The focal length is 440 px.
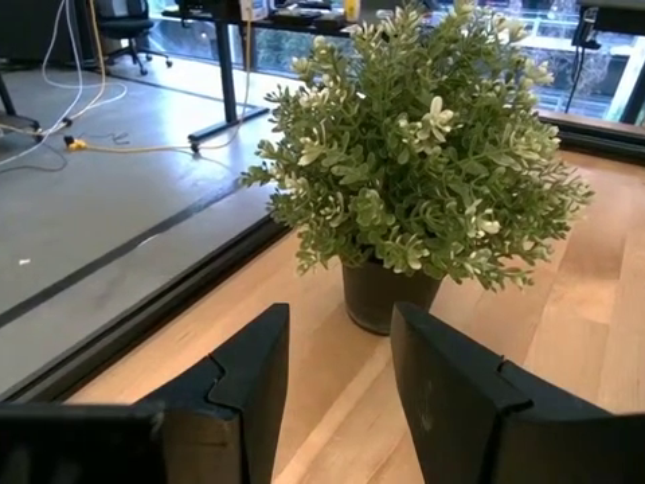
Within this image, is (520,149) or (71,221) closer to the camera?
(520,149)

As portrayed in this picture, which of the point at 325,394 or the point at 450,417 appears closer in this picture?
the point at 450,417

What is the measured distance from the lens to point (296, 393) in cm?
28.4

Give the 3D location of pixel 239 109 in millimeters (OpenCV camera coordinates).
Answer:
(-606, -965, 3154)

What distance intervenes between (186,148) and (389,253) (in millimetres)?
2641

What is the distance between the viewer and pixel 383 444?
25.8 cm

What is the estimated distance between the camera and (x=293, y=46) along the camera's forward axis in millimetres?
3297

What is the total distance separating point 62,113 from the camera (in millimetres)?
3010

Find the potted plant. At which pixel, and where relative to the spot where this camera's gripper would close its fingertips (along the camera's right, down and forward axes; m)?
(421, 162), offset (0.045, -0.061, 0.116)

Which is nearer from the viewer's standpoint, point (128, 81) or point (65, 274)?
point (65, 274)

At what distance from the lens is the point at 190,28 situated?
3723 millimetres

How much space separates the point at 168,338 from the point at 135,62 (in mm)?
4312

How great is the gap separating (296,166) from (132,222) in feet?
6.267

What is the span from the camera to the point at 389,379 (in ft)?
0.974

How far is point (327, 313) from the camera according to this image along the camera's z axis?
34.6 centimetres

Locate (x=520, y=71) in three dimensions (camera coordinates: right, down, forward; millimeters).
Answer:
(105, -90, 235)

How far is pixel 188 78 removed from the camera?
3.772 metres

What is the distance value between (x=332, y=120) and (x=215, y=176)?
2220 mm
